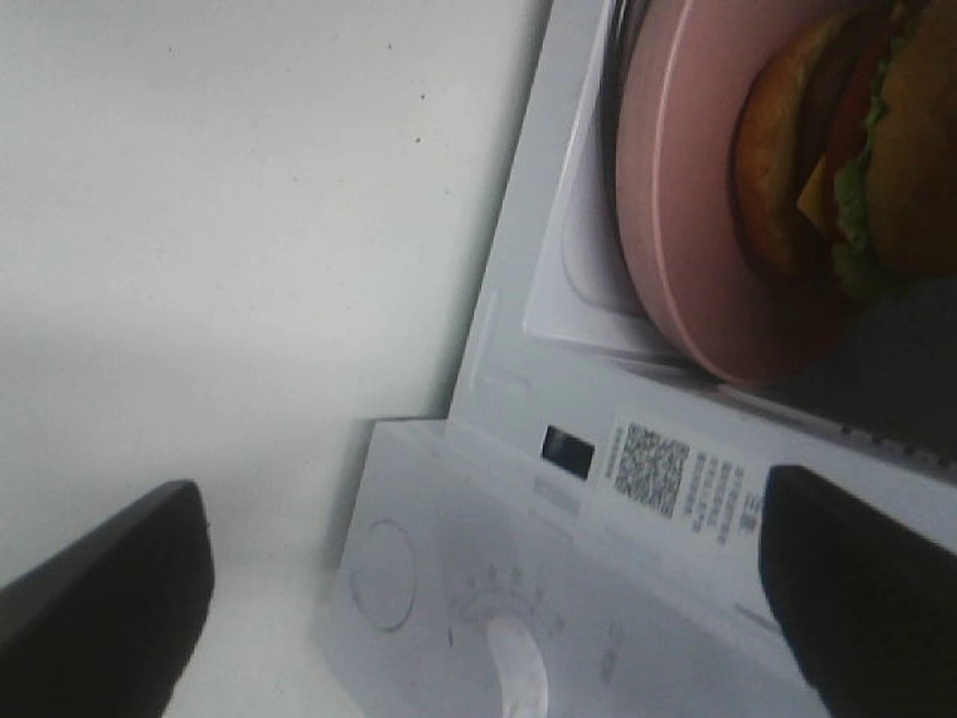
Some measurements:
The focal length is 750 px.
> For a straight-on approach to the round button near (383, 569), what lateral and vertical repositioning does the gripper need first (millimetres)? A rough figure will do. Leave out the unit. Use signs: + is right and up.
(-29, -88)
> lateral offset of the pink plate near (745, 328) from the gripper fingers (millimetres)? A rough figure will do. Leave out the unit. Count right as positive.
120
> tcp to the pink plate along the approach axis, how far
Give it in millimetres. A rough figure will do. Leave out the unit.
202
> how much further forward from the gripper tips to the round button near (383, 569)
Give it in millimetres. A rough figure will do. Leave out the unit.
101
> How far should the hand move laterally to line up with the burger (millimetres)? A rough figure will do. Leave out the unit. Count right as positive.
137
